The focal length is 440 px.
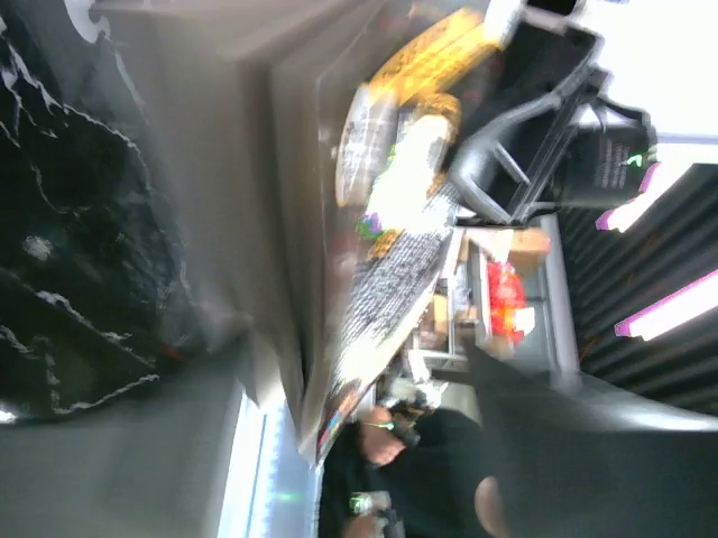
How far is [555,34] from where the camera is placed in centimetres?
21.9

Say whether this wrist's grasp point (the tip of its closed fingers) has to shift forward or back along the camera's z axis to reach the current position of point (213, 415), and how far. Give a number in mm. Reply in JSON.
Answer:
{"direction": "back", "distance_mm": 29}

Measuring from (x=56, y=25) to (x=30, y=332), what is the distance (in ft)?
0.25

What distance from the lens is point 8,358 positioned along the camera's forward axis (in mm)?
100

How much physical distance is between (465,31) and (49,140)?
0.12 m

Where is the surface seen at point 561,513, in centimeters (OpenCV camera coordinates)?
(3.8, 4.6, 8.2)

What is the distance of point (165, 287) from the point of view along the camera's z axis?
175 millimetres

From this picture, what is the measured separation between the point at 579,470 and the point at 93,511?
8.0 cm

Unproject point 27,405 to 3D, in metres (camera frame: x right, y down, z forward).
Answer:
(-0.081, 0.032, 0.106)

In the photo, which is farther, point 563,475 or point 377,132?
point 377,132

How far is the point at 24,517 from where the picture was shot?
2.24 inches

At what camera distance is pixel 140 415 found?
81 millimetres

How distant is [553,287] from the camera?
356.6 cm

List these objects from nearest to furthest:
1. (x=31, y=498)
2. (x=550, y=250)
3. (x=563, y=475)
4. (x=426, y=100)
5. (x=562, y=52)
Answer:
(x=31, y=498)
(x=563, y=475)
(x=426, y=100)
(x=562, y=52)
(x=550, y=250)

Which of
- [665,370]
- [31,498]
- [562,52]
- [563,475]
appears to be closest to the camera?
[31,498]

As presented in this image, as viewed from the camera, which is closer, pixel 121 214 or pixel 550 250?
pixel 121 214

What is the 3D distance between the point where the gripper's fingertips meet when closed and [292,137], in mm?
76

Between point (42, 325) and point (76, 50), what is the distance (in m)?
0.07

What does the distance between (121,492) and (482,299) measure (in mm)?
3606

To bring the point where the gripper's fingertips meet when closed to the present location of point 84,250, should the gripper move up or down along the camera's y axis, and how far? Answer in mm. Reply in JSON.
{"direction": "up", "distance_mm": 26}

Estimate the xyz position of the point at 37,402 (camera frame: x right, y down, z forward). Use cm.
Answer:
(-8.1, 3.3, 10.9)

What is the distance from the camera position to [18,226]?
100mm

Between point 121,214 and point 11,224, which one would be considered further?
point 121,214

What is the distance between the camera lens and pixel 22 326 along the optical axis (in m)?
0.10

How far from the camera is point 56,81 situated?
11.0 cm

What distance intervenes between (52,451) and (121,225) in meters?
0.10

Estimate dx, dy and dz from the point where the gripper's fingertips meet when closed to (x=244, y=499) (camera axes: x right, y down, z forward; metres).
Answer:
(-0.078, 0.135, 0.147)
